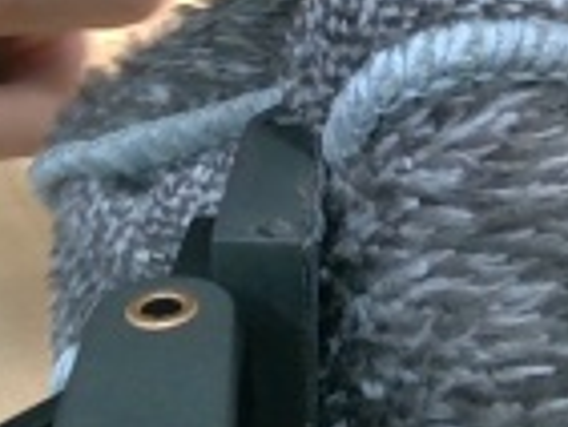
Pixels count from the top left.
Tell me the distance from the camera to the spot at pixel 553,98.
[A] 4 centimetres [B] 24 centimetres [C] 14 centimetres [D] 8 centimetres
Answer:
[D] 8 centimetres
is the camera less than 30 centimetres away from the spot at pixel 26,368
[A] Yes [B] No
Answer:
[A] Yes
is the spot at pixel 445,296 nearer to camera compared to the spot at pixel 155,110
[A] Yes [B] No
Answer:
[A] Yes
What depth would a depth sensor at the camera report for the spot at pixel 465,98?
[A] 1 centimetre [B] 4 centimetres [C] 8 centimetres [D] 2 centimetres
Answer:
[C] 8 centimetres
